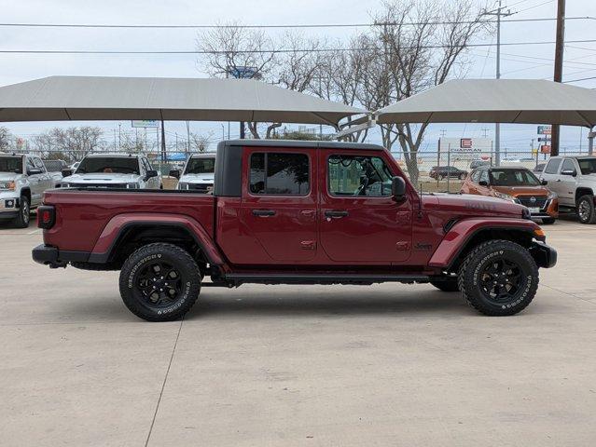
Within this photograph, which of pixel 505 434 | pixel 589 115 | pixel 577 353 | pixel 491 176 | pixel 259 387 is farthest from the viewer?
pixel 589 115

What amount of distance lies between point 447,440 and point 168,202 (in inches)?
146

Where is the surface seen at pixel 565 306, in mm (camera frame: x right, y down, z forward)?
(3175, 990, 7211)

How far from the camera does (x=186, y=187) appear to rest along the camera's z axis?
594 inches

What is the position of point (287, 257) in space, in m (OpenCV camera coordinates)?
(-0.11, 0.36, 6.36)

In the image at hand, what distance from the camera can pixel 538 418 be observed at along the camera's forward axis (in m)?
3.94

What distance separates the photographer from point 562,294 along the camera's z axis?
26.0ft

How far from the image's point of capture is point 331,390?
441 centimetres

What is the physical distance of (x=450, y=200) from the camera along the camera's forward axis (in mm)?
6539

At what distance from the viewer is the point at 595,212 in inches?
667

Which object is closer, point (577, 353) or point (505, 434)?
point (505, 434)

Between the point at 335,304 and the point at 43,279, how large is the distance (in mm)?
4453

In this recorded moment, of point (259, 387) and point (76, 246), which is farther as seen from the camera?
point (76, 246)

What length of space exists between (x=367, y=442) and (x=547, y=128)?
59.9 m

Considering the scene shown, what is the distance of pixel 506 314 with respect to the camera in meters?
6.61

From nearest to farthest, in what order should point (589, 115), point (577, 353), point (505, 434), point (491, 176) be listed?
point (505, 434) → point (577, 353) → point (491, 176) → point (589, 115)

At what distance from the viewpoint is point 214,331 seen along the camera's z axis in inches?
237

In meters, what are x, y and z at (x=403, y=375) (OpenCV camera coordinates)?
(0.82, 1.18, 4.72)

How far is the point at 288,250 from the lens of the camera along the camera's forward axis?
6.33 m

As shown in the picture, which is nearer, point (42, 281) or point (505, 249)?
point (505, 249)

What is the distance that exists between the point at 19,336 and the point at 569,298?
6.38m

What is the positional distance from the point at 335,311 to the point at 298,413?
2955 millimetres

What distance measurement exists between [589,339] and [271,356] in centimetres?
306
